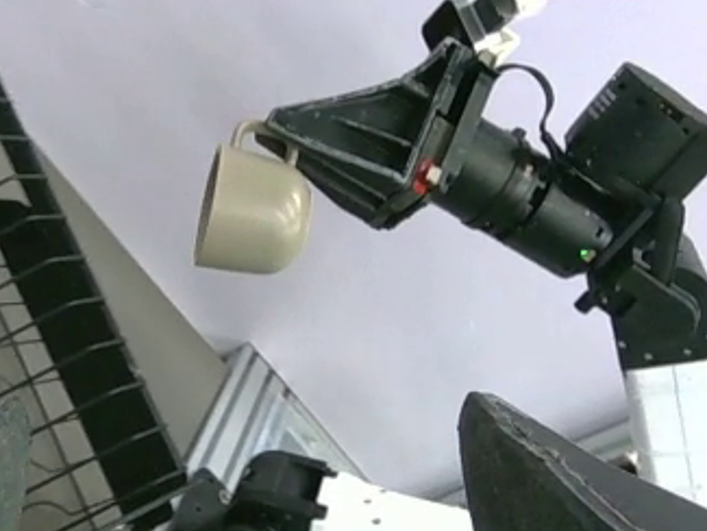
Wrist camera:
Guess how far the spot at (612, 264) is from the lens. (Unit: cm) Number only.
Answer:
51.5
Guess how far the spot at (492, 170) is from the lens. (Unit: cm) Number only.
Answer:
49.1
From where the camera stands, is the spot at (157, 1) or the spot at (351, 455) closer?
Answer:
spot at (157, 1)
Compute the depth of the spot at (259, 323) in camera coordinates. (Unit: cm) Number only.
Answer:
96.2
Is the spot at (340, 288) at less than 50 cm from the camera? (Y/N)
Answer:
N
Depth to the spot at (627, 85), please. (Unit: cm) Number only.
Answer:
48.0
